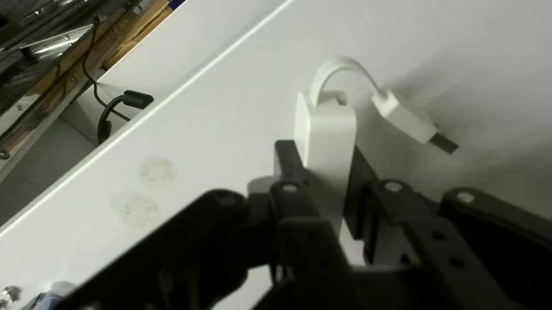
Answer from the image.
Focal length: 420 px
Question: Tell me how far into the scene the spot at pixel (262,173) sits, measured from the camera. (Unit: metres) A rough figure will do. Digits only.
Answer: 0.22

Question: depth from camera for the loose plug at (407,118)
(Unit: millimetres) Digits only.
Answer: 173

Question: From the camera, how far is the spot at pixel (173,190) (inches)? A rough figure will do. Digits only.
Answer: 9

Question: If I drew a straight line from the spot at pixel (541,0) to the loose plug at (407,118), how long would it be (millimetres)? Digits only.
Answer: 72

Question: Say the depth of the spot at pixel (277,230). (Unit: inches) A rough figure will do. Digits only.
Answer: 4

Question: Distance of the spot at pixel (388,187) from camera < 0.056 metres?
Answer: nope

